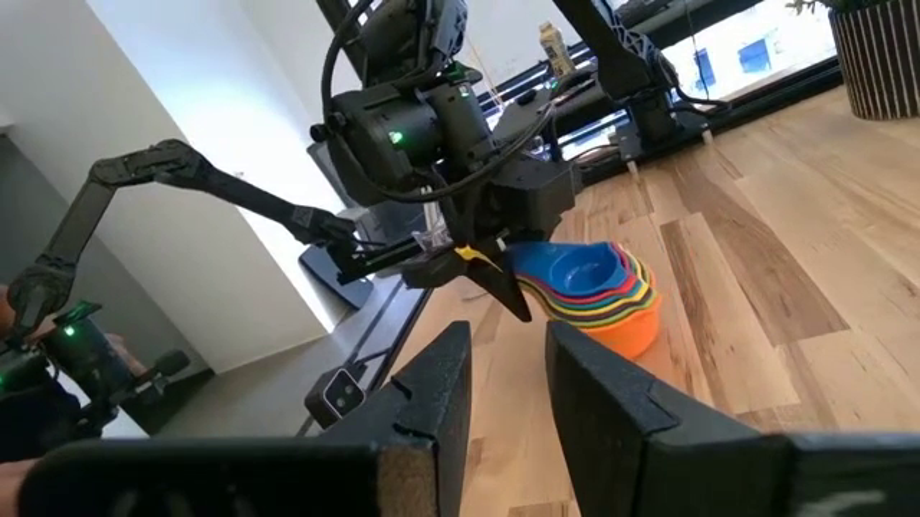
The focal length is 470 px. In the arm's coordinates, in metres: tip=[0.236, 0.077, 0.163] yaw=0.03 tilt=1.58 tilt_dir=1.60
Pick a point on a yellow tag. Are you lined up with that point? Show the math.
Yellow tag: pixel (465, 252)
Where the gripper would land if lowered straight down: below the image
Offset right in the image ≈ -0.041 m
Offset up in the image ≈ 0.240 m
Image right, in the arm's axes = (cos(yaw), sin(yaw)) = (cos(0.03), sin(0.03)) = (1.000, 0.030)
Image up, in the arm's axes = (-sin(yaw), cos(yaw)) = (-0.030, 1.000)
Move = offset right × image right + offset up × image up = -0.041 × (1.000, 0.030) + 0.240 × (-0.030, 1.000) = (-0.048, 0.239) m
Target = tip + move = (0.236, 0.077) + (-0.048, 0.239) = (0.188, 0.316) m
Distance to move = √((-0.048)² + 0.239²) = 0.244 m
Lined up (within 0.02 m)? 0.244 ≥ 0.02, so no
